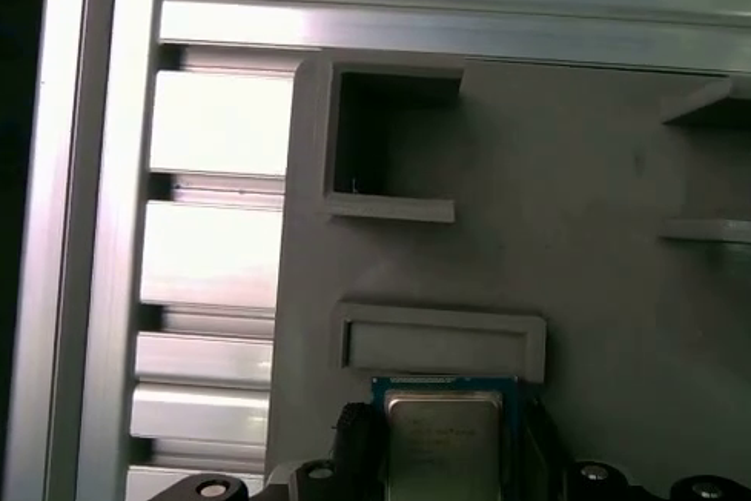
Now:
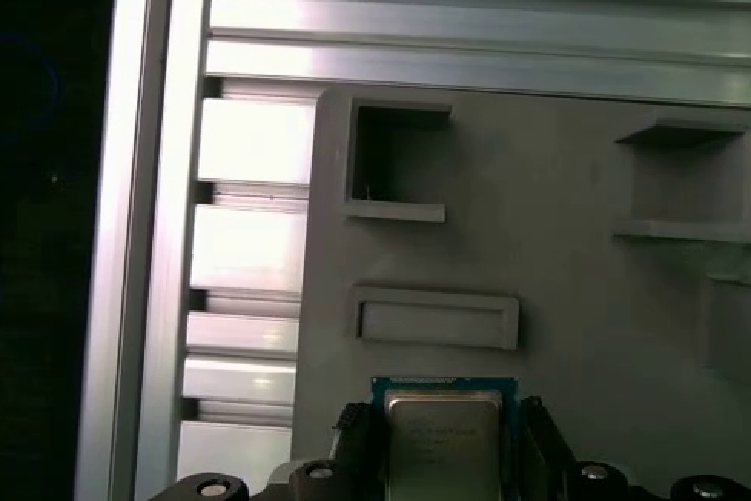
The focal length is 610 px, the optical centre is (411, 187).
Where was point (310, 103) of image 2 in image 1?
[288, 77]
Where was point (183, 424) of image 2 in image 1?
[131, 471]
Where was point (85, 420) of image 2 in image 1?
[10, 464]
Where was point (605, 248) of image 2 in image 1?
[652, 254]
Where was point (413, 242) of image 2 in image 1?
[414, 246]
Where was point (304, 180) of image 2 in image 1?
[280, 171]
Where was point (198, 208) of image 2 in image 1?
[151, 204]
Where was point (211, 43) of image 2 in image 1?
[166, 4]
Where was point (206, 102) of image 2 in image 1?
[160, 74]
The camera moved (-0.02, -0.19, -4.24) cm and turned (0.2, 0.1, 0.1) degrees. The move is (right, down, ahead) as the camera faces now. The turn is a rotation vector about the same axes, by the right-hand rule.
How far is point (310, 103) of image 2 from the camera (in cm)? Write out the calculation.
Match in image 1: (288, 77)
Lens distortion: small
Corrected for the turn = (288, 77) rotated by (-0.2, -0.1, -0.1) degrees = (287, 79)
Shift in y = 79 − 103 = -24 px
Pixels from centre = 79 − 187 = -108 px
Depth = (focal length × move down − pixels from centre × move ahead) ÷ shift = (610 × (-0.19) − (-108) × (-4.24)) ÷ (-24) = (-115.9 − 457.92) ÷ (-24) = -573.82 ÷ (-24) = 23.9 cm
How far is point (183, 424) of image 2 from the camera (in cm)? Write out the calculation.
Match in image 1: (131, 471)
Lens distortion: small
Corrected for the turn = (131, 471) rotated by (-0.2, -0.1, -0.1) degrees = (130, 474)
Shift in x = 130 − 183 = -53 px
Pixels from centre = 130 − 411 = -281 px
Depth = (focal length × move right − pixels from centre × move ahead) ÷ shift = (610 × (-0.02) − (-281) × (-4.24)) ÷ (-53) = (-12.2 − 1191.44) ÷ (-53) = -1203.64 ÷ (-53) = 22.7 cm
